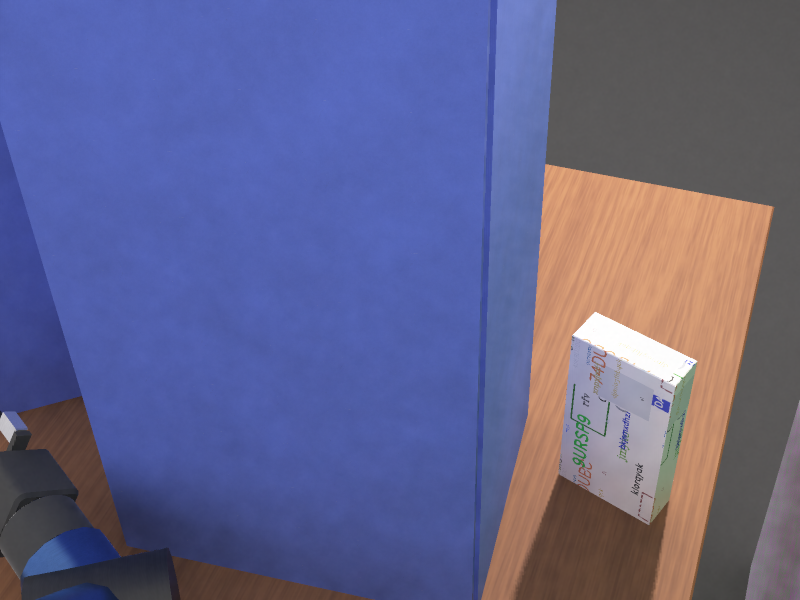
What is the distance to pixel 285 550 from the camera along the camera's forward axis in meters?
0.991

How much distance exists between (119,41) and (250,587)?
0.514 metres

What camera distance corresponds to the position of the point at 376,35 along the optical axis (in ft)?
2.093

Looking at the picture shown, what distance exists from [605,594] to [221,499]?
0.329 metres

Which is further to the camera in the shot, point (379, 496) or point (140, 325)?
point (379, 496)

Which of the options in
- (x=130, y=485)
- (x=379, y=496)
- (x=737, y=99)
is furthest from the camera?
(x=737, y=99)

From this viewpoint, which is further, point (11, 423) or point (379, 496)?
point (11, 423)

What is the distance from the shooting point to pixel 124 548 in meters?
1.050

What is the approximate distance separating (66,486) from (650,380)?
0.481 metres

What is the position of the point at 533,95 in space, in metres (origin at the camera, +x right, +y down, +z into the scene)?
(0.091, -0.139, 0.813)

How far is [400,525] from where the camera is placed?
92.5 cm

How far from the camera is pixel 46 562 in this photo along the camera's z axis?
2.992 feet

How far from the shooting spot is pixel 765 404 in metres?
2.066

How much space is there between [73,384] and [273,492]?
12.77 inches

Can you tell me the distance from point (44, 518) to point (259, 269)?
1.027 feet

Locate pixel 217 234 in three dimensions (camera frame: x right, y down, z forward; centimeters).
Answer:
(-11.7, -4.2, 76.8)

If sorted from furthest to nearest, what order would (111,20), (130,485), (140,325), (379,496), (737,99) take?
(737,99) → (130,485) → (379,496) → (140,325) → (111,20)

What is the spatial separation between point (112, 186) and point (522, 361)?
40.7cm

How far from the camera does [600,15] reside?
306.1 cm

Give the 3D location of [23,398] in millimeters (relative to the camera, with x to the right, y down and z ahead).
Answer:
(-364, 95, 1159)

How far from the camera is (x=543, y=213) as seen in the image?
138.2 cm

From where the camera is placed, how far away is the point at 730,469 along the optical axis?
1.963 meters
